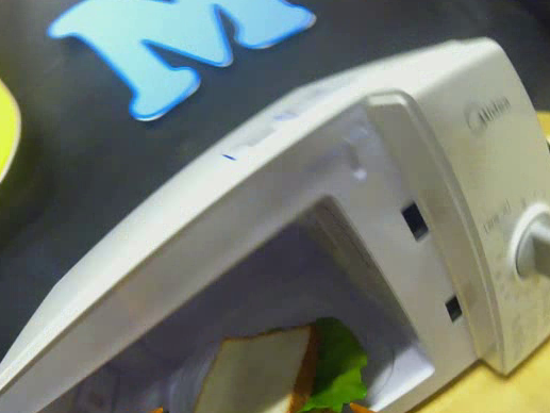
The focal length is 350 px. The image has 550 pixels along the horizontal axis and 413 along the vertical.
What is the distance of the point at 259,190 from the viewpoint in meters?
0.128

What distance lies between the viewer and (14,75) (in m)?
0.373

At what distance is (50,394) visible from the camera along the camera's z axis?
0.124 m

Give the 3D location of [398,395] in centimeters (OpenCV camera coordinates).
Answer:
(9.7, 15.4, 20.6)

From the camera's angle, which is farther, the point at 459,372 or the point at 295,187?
the point at 459,372

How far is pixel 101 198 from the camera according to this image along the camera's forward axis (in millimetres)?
435

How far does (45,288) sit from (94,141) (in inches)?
10.23

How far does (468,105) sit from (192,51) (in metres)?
0.447

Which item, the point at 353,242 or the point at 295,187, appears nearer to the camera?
the point at 295,187

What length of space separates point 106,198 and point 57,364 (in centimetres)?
35.6

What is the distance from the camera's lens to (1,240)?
0.388 meters

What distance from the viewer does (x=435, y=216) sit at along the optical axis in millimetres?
153

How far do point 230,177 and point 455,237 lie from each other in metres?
0.112

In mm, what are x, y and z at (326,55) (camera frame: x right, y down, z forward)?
(85, -283, 503)

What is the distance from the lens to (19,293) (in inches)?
15.68

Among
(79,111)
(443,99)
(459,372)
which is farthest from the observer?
(79,111)

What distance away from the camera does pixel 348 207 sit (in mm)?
149
